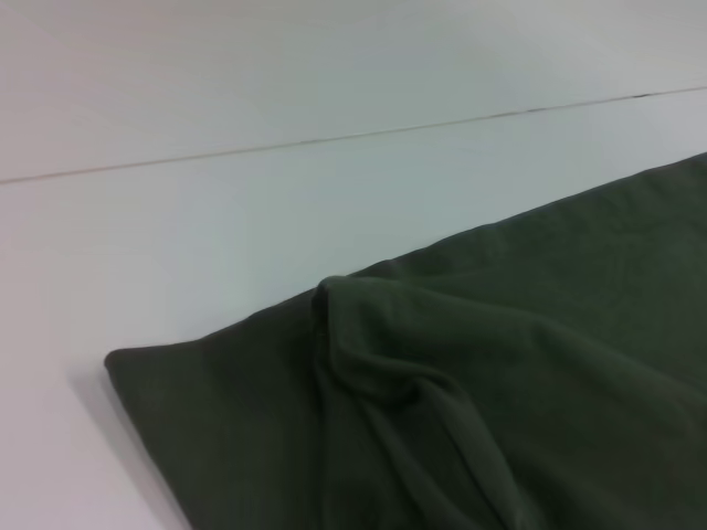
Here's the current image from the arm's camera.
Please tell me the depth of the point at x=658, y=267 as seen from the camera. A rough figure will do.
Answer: About 14 in.
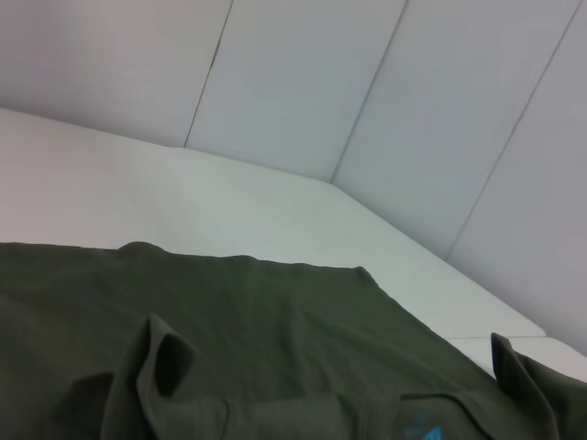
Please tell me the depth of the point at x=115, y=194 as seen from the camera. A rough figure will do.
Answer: About 27 in.
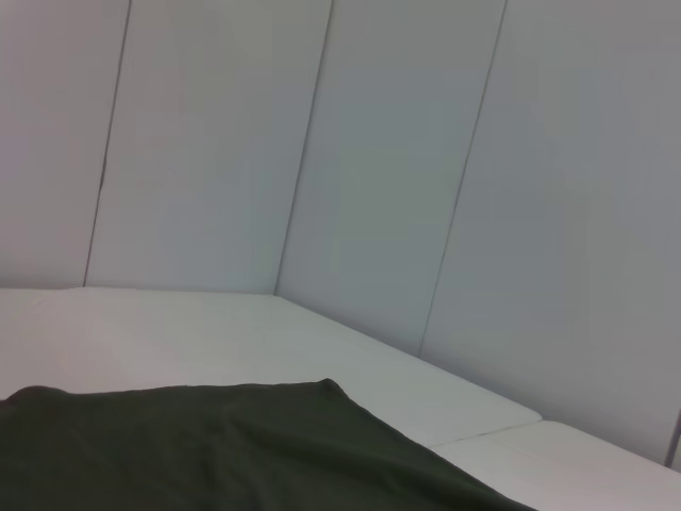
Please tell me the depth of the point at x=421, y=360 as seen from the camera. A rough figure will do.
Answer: About 42 in.
